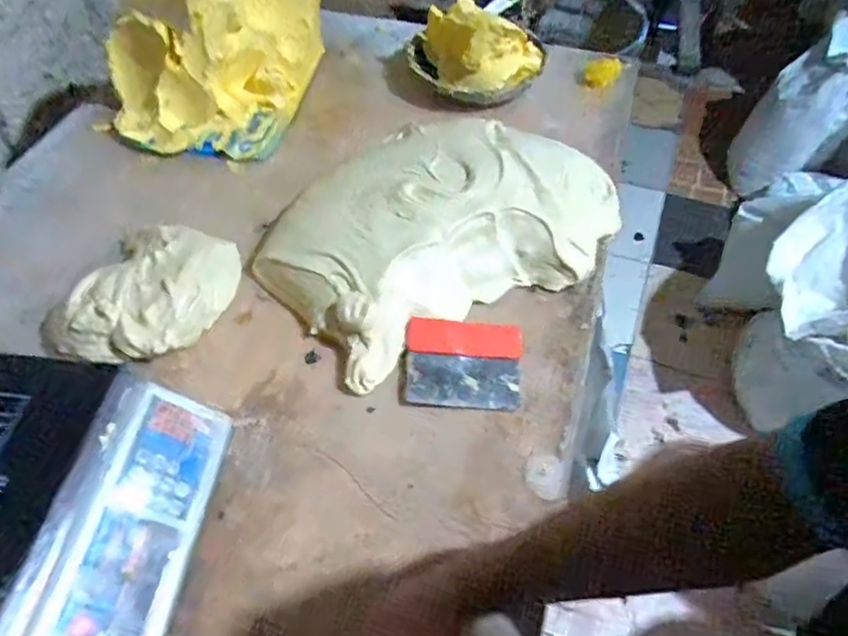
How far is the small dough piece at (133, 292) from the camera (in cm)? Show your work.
Edges: (78, 359), (210, 235)
Real size ≈ 22.9 cm
Apparent size = √((210 − 78)² + (359 − 235)²) = 181 px
Focal length ≈ 610 px
Depth = focal length × real size ÷ apparent size = 610 × 22.9 ÷ 181 = 77.2 cm
